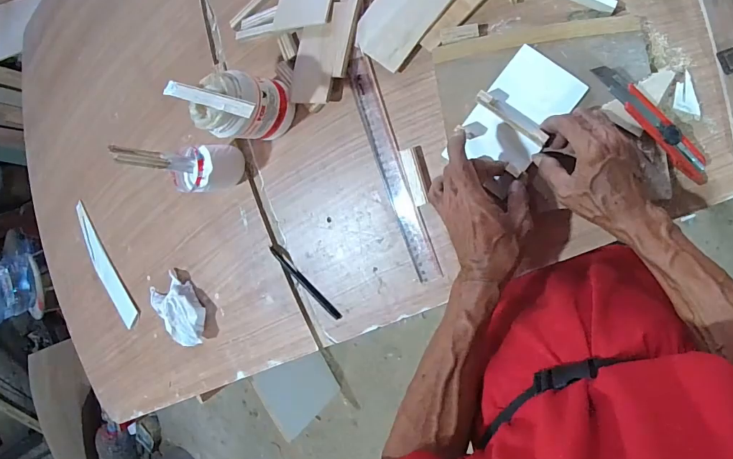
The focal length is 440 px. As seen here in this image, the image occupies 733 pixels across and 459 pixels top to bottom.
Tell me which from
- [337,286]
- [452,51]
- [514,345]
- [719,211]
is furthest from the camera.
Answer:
[719,211]

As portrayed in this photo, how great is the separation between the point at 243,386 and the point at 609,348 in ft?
5.732

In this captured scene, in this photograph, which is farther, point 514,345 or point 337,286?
point 337,286

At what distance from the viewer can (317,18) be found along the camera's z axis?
52.6cm

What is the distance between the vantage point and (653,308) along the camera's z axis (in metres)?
0.349

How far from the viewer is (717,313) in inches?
10.80

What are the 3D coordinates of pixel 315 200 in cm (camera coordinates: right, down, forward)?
(-6.8, -3.9, 58.4)

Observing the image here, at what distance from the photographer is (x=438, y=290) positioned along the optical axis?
0.530 meters

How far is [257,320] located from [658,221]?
21.81 inches

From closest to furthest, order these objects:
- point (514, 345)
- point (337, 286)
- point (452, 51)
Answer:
1. point (514, 345)
2. point (452, 51)
3. point (337, 286)

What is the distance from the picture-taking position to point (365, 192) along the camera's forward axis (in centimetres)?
55.4

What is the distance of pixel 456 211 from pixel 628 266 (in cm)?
21.5

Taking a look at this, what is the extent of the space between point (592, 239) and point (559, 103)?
0.160 meters

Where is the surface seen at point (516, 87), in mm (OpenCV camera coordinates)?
(152, -156, 441)

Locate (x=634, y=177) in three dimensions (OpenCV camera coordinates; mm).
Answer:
(242, -55, 353)

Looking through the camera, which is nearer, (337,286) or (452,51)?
(452,51)

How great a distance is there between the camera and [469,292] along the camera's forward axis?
0.421 m

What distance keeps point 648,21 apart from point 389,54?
12.01 inches

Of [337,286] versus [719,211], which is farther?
[719,211]

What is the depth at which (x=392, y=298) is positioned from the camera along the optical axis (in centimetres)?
55.5

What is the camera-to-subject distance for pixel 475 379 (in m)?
0.395

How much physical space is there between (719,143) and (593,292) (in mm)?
231

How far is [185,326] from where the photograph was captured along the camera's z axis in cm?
66.6
